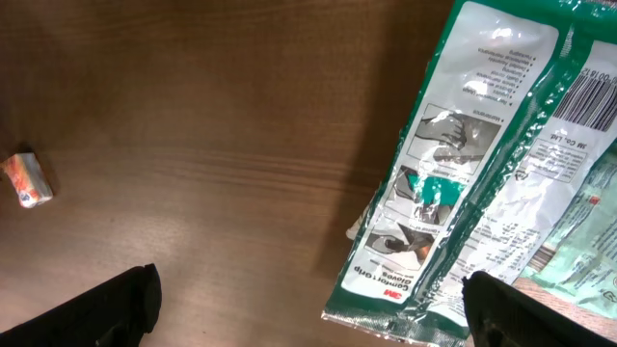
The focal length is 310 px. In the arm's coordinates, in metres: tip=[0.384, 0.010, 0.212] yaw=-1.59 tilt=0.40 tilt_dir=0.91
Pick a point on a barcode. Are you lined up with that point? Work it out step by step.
Barcode: pixel (588, 106)
Spot straight below the gripper: (382, 167)
Gap right in the picture ≈ 0.133 m
Gap up in the picture ≈ 0.057 m
Picture right, in the arm's axes = (cos(yaw), sin(yaw)) = (cos(-1.59), sin(-1.59)) = (-0.019, -1.000)
Picture up, in the arm's axes = (-sin(yaw), cos(yaw)) = (1.000, -0.019)
Move = gap right × picture right + gap up × picture up = 0.133 × (-0.019, -1.000) + 0.057 × (1.000, -0.019) = (0.054, -0.134) m
Target = tip + move = (0.384, 0.010) + (0.054, -0.134) = (0.438, -0.124) m
Length of the move = √(0.054² + (-0.134)²) = 0.144 m
Lined up (within 0.02 m)? 0.144 ≥ 0.02, so no
